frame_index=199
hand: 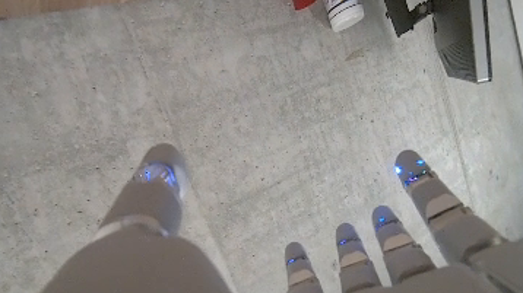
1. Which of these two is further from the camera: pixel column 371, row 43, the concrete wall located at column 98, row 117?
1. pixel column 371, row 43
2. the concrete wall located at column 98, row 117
1.
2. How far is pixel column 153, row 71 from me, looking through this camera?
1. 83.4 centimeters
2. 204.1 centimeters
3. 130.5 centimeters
1.
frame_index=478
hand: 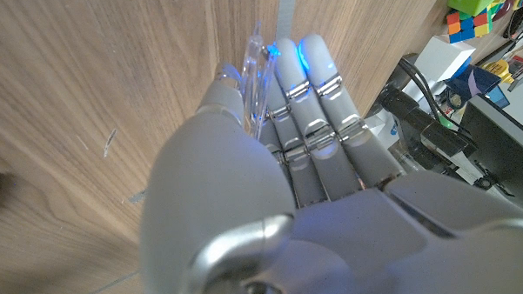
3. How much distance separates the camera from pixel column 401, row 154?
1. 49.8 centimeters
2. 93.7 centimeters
2.
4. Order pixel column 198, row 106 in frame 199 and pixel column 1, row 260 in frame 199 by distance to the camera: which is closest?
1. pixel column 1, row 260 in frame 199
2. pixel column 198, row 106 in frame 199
1.
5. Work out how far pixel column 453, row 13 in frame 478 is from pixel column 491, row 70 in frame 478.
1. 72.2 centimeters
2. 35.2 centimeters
1.
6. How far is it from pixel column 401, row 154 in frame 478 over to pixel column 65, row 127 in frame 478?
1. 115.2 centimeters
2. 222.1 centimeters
1.
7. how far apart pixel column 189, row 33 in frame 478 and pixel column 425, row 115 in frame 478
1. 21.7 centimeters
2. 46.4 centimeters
2.
